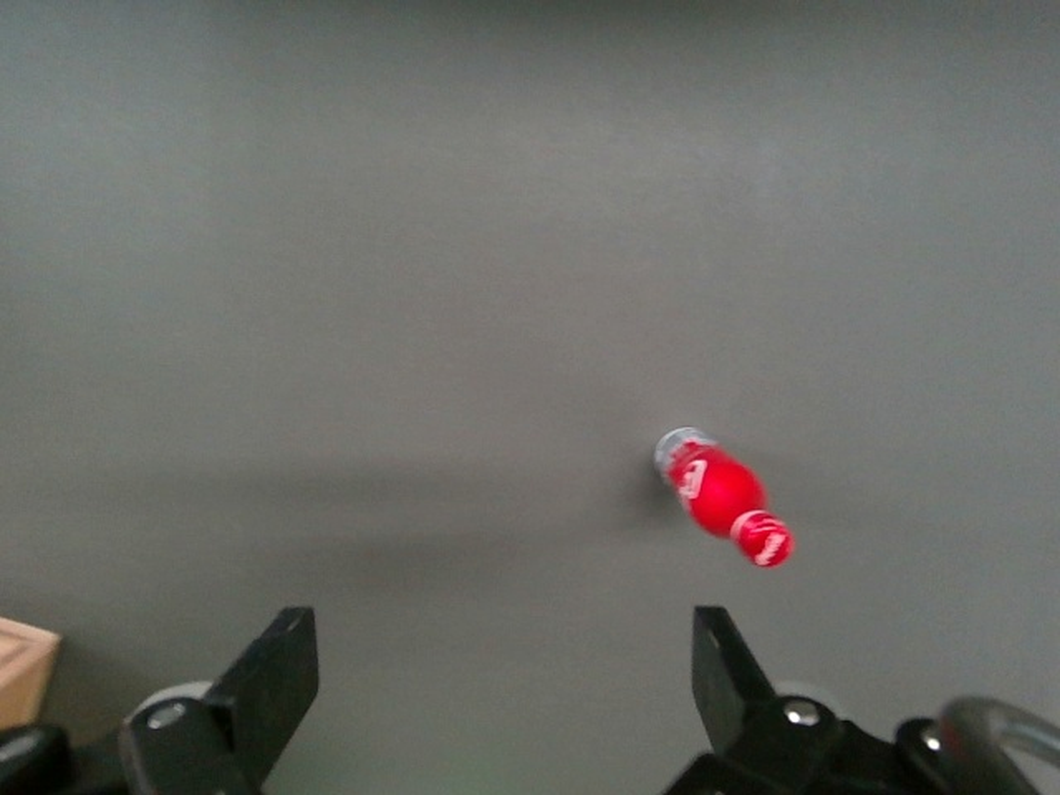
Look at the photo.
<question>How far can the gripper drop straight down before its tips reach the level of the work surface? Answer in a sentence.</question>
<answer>To bring its tips level with the work surface, the hand must descend 37.1 centimeters.</answer>
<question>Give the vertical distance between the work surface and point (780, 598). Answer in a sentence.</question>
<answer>Measured up from the work surface, point (780, 598) is at 0.0 centimeters.</answer>
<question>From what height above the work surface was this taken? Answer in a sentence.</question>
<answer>The lens's height over the work surface is 51.6 centimeters.</answer>
